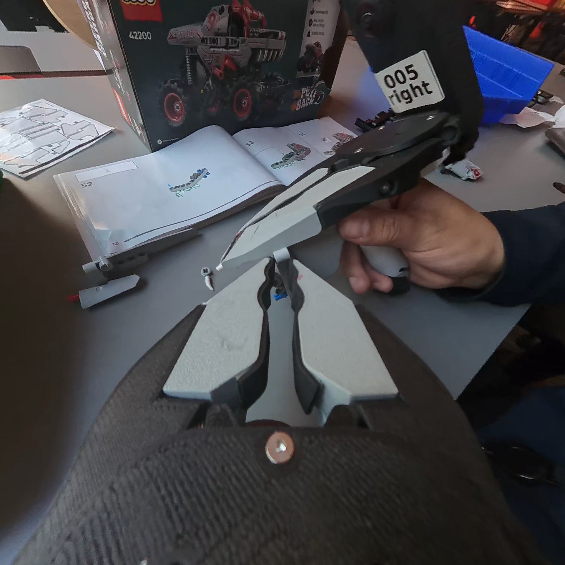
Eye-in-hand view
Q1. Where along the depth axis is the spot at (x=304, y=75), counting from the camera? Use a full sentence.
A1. The estimated depth of the spot at (x=304, y=75) from the camera is 12.4 inches.

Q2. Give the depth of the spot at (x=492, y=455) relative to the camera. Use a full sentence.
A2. The z-distance from the camera to the spot at (x=492, y=455) is 8.5 inches.

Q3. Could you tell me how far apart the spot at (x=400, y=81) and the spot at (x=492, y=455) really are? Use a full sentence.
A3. The estimated distance from the spot at (x=492, y=455) to the spot at (x=400, y=81) is 12.3 inches.

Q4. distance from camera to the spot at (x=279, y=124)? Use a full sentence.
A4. The image puts the spot at (x=279, y=124) at a depth of 13.8 inches.

